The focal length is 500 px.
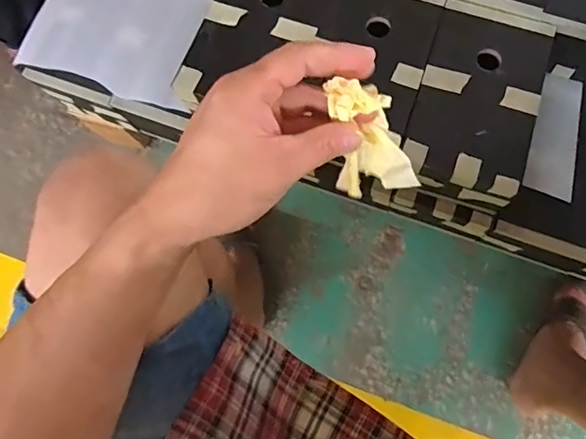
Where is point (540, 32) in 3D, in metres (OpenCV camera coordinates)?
(0.290, -0.219, 0.533)

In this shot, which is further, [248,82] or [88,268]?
[88,268]

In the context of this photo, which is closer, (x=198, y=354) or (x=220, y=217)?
(x=220, y=217)

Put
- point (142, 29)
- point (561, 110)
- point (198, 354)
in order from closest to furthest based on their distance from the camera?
point (198, 354) → point (561, 110) → point (142, 29)

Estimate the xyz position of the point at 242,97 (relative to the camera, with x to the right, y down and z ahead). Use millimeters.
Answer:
(-28, -72, 292)

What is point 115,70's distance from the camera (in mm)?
731

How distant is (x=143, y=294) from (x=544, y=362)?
0.657 meters

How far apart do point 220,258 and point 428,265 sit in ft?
1.524

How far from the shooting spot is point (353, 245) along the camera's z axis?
3.027ft

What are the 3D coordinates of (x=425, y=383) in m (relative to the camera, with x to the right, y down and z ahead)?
(0.221, 0.265, 0.856)

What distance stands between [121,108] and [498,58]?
0.519m

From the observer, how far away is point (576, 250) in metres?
0.605

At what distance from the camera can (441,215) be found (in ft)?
2.110

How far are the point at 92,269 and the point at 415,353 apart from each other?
2.159ft

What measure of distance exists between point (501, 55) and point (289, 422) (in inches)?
17.41

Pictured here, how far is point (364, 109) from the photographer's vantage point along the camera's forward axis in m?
0.324

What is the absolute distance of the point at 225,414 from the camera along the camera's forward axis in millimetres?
432

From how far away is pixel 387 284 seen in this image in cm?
90.1

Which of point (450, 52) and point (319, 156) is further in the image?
point (450, 52)

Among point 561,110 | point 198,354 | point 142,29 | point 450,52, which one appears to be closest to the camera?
point 198,354

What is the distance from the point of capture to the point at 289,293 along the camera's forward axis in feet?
3.003

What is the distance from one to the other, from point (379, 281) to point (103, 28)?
0.596 meters

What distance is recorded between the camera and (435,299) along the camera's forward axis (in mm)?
870
